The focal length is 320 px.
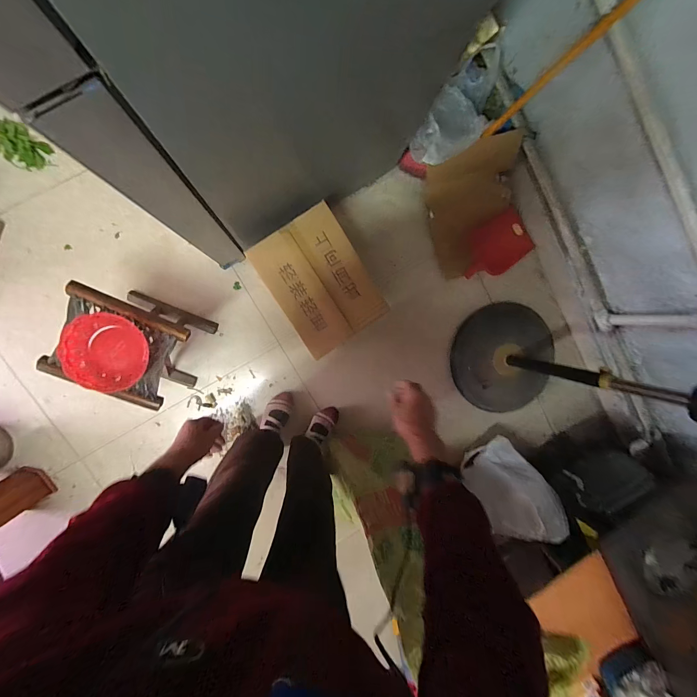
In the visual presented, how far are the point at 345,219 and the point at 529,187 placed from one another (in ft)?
2.195

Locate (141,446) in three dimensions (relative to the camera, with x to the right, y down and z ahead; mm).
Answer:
(-779, 369, 1200)

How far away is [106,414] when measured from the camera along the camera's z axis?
3.868ft

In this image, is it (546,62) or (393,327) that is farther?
(393,327)

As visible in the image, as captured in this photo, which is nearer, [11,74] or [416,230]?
[11,74]

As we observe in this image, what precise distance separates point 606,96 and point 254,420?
148.0 cm

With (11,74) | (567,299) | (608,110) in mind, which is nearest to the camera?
(11,74)

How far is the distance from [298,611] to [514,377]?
1.079m

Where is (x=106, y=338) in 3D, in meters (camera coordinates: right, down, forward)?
(-0.627, -0.026, 0.827)

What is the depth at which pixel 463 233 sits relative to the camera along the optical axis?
4.050ft

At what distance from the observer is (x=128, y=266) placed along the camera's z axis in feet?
3.710

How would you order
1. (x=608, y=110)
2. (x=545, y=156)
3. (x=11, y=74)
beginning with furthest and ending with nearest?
1. (x=545, y=156)
2. (x=608, y=110)
3. (x=11, y=74)

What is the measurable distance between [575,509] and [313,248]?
117.1 cm

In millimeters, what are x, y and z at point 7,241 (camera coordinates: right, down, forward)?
(-1164, -364, 1090)

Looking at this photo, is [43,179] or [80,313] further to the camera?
[43,179]

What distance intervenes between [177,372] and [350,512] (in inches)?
31.70

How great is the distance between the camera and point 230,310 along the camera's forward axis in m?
1.187

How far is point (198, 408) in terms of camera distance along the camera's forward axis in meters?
1.198

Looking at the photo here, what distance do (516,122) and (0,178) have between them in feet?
5.753

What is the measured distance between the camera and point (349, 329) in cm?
93.1

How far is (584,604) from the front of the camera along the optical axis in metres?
0.949

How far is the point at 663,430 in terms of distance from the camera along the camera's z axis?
1193mm

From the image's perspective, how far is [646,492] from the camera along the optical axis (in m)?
0.943
